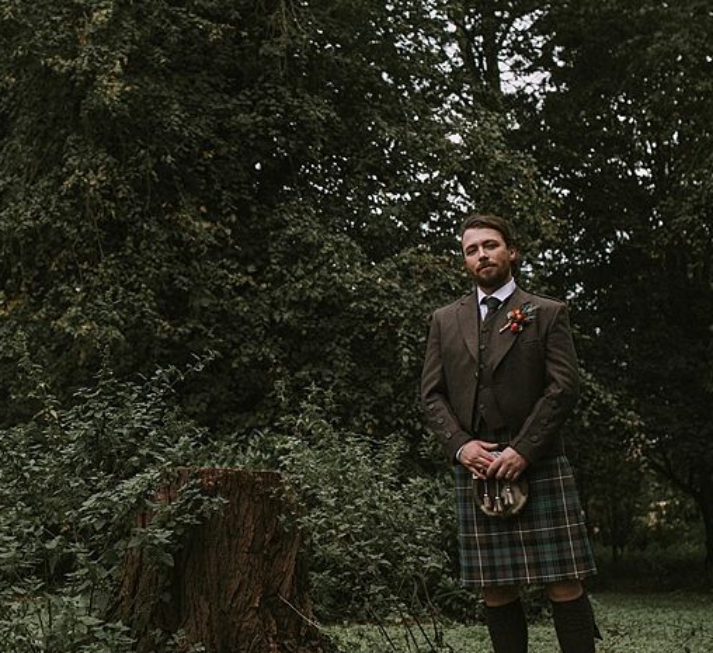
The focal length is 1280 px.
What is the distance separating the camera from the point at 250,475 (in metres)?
5.96

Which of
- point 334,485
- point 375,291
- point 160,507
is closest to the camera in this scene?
point 160,507

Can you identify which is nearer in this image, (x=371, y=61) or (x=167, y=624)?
(x=167, y=624)

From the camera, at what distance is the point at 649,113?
18.4m

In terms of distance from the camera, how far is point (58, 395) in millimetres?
13944

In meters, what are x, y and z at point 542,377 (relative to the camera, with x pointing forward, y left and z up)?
(5.36, -0.78, -0.21)

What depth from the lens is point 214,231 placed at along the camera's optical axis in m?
14.6

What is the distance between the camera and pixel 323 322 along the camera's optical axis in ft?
48.1

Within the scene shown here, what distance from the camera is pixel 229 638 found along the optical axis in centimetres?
584

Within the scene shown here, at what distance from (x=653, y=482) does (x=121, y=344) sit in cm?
1749

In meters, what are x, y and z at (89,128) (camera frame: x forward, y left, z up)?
(14.39, 3.01, 2.23)

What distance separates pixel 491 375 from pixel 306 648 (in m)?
1.66

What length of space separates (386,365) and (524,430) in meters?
9.59

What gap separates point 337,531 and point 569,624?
140cm

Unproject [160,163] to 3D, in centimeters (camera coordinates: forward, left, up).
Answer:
(1520, 233, 193)

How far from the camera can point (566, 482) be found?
5.32 meters

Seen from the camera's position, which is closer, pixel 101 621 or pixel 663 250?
pixel 101 621

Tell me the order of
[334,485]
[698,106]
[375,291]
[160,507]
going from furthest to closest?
[698,106] → [375,291] → [334,485] → [160,507]

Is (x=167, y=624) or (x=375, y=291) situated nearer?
(x=167, y=624)

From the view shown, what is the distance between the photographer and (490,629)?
5.55m

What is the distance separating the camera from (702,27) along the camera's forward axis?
59.0ft

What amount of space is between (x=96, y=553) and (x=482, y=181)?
1008 centimetres

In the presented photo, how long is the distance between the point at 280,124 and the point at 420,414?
3930 millimetres
